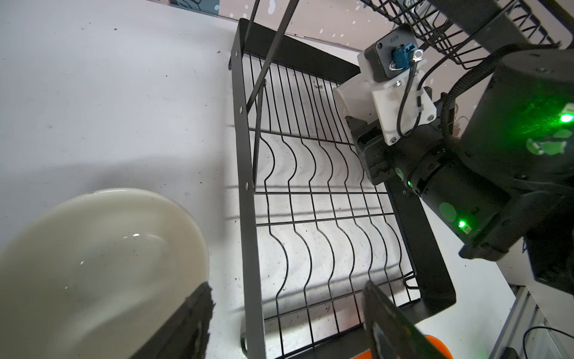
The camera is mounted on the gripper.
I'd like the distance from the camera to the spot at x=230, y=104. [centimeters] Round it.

32

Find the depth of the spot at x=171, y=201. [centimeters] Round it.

15

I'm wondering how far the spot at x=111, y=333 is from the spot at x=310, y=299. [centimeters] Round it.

19

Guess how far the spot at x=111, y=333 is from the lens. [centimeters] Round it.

15

